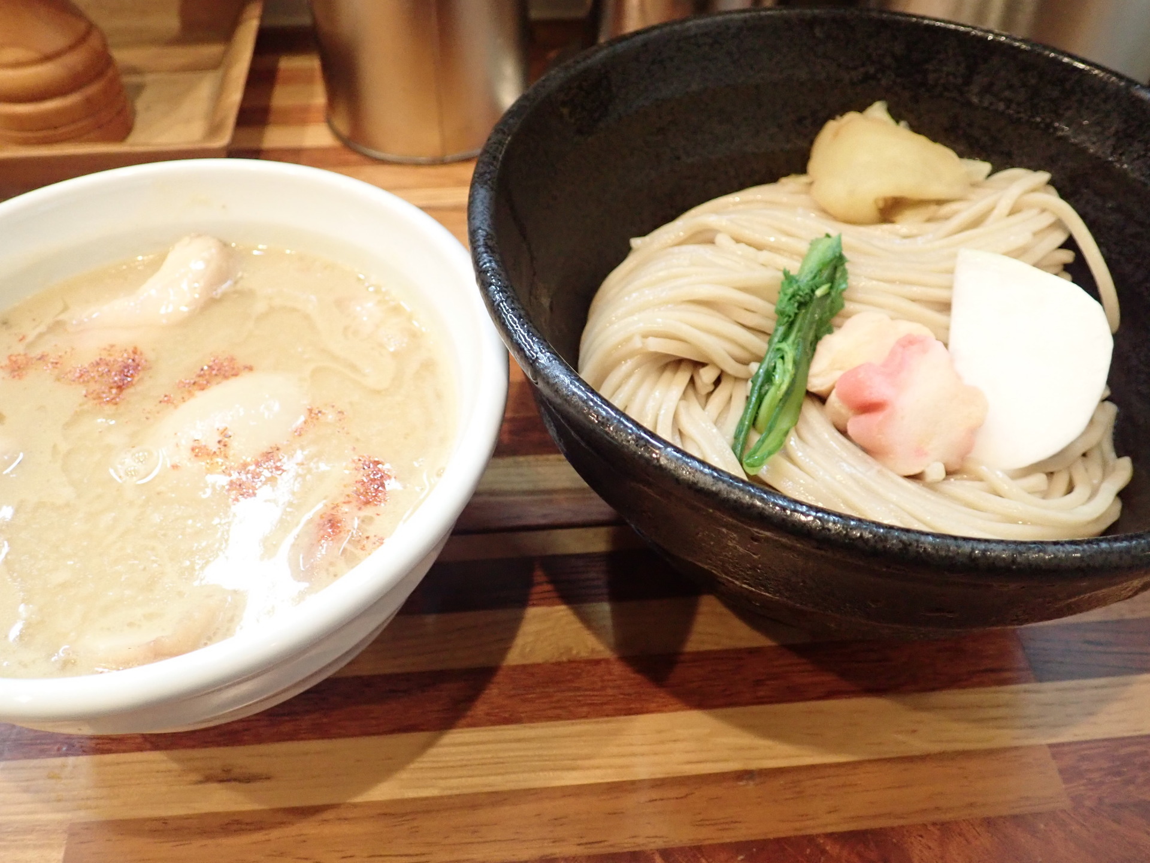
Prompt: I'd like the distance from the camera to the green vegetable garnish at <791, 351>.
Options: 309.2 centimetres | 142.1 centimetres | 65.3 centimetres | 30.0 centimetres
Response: 30.0 centimetres

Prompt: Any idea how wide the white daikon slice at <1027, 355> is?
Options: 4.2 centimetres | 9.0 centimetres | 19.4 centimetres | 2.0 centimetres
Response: 4.2 centimetres

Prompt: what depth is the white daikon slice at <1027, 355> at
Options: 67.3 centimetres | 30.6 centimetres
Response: 30.6 centimetres

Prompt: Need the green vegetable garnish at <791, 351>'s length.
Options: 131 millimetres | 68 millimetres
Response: 68 millimetres

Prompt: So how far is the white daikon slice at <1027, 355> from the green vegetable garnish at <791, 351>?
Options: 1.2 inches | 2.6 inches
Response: 2.6 inches

